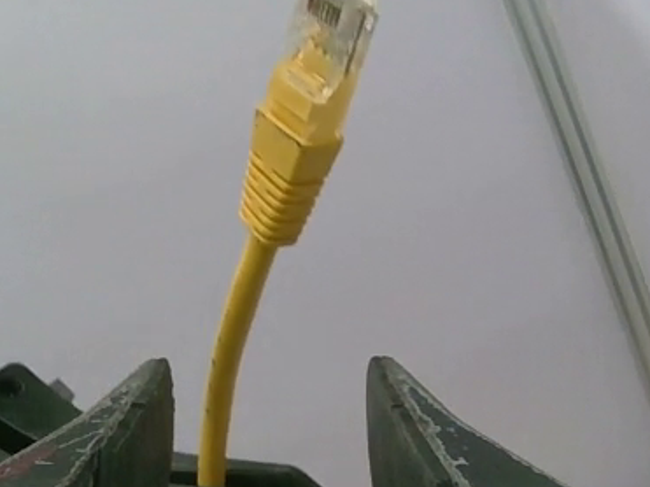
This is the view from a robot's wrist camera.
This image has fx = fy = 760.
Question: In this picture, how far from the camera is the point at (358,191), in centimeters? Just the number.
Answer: 83.9

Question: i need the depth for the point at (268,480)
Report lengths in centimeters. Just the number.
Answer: 17.0

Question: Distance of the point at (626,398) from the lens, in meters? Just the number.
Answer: 0.937

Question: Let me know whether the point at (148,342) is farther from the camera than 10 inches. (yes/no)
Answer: Yes.

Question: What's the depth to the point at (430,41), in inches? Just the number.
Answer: 35.4

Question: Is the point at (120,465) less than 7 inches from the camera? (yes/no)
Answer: Yes.

